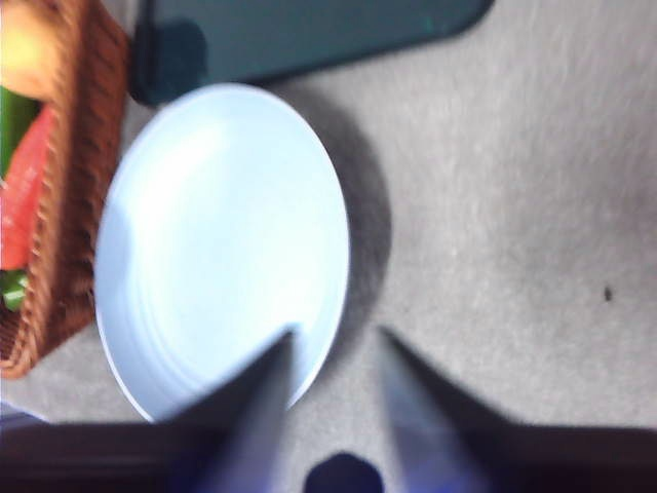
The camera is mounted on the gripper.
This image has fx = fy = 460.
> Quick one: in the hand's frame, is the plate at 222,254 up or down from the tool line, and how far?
The up/down offset of the plate at 222,254 from the tool axis, in the gripper's own frame, is 3.6 centimeters down.
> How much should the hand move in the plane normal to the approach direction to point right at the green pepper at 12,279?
Move 24.7 centimeters to the left and 8.1 centimeters down.
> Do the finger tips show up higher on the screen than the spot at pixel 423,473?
Yes.
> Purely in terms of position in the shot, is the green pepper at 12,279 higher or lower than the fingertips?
In the shot, the green pepper at 12,279 appears higher than the fingertips.
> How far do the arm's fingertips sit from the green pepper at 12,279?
Distance is 33.9 centimeters.
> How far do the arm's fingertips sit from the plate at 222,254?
Distance is 17.9 centimeters.
